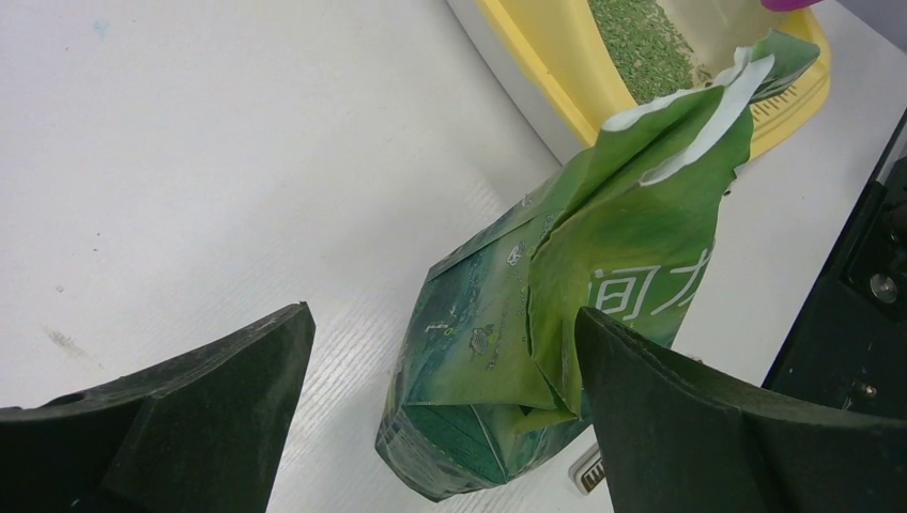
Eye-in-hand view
Operator: I need the approach-axis distance from the fingertips to the litter box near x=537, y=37.
Robot: About 27.0 centimeters.
Operator: Is the green bag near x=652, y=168 within a radius of 4 centimeters around the gripper fingertips? (Y/N)
Robot: N.
Operator: Tell me if the litter box is further right than the fingers. (Y/N)
Robot: Y.
